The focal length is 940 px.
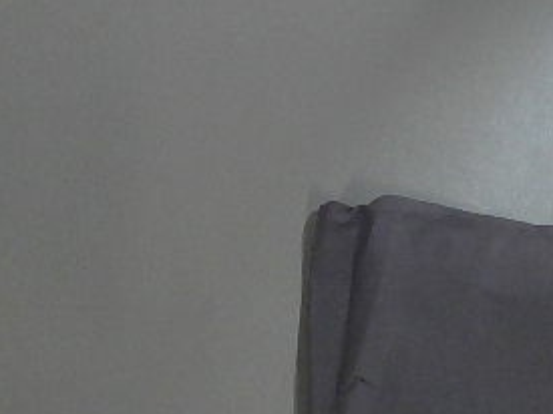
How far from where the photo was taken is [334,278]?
40.1 centimetres

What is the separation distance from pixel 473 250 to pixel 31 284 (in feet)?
0.620

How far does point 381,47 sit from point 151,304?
165mm

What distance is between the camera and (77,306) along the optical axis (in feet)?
1.255

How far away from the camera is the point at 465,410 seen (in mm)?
388

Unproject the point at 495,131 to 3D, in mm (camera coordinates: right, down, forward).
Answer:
(105, -36, 442)

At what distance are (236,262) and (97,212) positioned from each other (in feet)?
0.199

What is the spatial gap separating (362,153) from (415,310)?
77 mm

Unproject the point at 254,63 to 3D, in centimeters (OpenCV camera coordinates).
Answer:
(-1.0, -6.6, 43.4)

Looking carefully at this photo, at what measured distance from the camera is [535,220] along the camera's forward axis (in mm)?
429

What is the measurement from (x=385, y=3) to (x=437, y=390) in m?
0.190

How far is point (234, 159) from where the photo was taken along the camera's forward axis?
0.415 m

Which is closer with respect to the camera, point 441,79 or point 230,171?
point 230,171

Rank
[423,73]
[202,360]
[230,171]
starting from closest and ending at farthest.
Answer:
1. [202,360]
2. [230,171]
3. [423,73]

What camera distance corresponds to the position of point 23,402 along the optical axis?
0.366m

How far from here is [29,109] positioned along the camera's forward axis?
1.341 feet

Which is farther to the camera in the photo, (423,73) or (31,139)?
(423,73)

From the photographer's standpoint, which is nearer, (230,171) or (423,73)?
(230,171)

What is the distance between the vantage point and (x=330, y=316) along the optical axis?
39.5 centimetres

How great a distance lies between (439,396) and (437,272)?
0.055 meters

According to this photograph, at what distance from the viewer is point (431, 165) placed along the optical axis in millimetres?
430

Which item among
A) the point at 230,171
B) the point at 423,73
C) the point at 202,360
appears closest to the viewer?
the point at 202,360

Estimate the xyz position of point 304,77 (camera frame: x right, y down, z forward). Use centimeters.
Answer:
(1.3, -6.0, 43.6)
